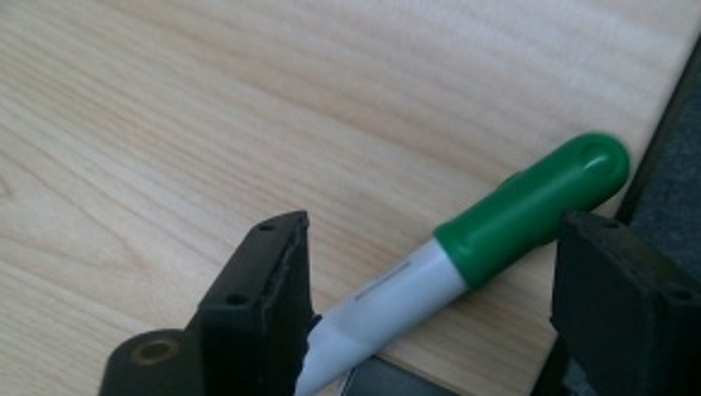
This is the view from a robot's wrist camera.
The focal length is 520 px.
Seen from the camera, the green-capped marker near [481, 253] lies at a depth of 12 centimeters.
Seen from the camera, pixel [394, 363] lies at a depth of 13 centimeters.
Seen from the camera, pixel [344, 284] lies at a depth of 13 centimeters.
Seen from the camera, pixel [315, 217] lies at a depth of 13 centimeters.
Seen from the camera, pixel [644, 296] lies at a depth of 7 centimeters.
Seen from the camera, pixel [20, 94] lies at a depth of 14 centimeters.
